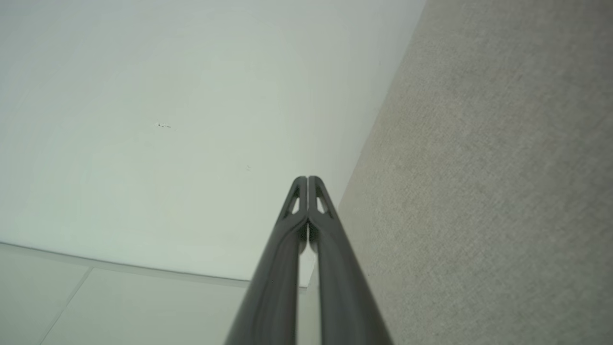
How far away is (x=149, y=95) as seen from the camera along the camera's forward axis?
2.045ft

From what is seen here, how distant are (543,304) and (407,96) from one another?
0.845 ft

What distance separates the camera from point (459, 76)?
0.217 meters

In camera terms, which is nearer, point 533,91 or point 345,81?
point 533,91

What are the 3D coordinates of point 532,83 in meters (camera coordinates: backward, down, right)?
(-0.148, -0.056, 0.151)

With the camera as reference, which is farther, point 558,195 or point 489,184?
point 489,184

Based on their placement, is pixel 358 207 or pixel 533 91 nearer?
pixel 533 91

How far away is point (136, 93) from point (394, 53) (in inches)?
26.38

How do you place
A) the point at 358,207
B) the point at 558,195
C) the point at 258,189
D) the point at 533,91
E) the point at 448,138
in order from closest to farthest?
the point at 558,195, the point at 533,91, the point at 448,138, the point at 358,207, the point at 258,189

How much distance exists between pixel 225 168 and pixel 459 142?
67.0 centimetres

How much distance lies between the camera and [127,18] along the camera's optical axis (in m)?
0.521

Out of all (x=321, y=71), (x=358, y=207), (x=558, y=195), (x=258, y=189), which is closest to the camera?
(x=558, y=195)

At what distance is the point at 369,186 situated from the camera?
14.72 inches

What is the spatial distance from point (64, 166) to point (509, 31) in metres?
1.145

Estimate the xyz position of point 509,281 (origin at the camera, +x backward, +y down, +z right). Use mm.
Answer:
(-141, 71, 129)

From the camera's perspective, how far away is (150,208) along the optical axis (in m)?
0.860

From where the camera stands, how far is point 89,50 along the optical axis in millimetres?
562

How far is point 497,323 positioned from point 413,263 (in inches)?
3.42

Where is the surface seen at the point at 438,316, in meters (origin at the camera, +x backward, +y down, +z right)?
(-0.188, 0.122, 0.110)

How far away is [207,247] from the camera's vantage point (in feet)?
3.175

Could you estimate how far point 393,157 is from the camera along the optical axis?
12.22 inches

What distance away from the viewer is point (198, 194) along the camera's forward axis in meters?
0.814

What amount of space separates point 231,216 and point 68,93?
596 mm
